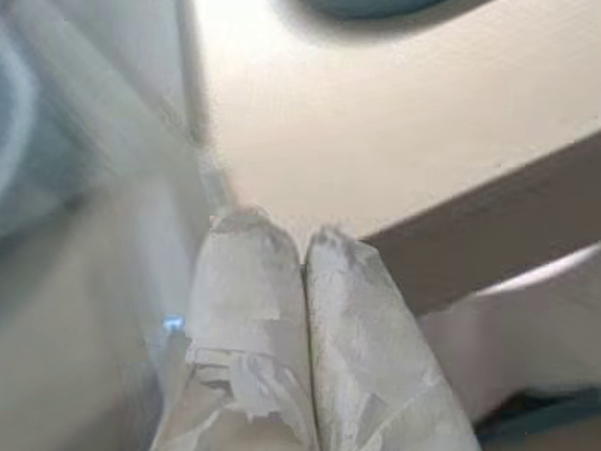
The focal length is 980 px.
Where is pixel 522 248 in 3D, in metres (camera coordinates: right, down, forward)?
(0.118, 0.013, 0.546)

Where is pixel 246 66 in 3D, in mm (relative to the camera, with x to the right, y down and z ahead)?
(-36, -98, 631)

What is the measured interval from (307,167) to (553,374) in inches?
15.21

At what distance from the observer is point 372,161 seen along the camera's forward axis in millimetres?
538

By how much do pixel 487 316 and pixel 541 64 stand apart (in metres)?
0.302

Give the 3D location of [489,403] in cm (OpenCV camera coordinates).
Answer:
(16.2, 15.6, 86.7)

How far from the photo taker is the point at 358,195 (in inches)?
20.92

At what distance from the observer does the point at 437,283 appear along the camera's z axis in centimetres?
54.6

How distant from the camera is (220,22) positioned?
2.189 feet

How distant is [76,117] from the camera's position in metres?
0.546

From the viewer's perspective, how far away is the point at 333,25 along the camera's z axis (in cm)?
61.0

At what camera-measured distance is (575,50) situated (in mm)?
510

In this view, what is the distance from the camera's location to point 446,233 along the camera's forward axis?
522mm

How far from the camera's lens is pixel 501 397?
876 mm
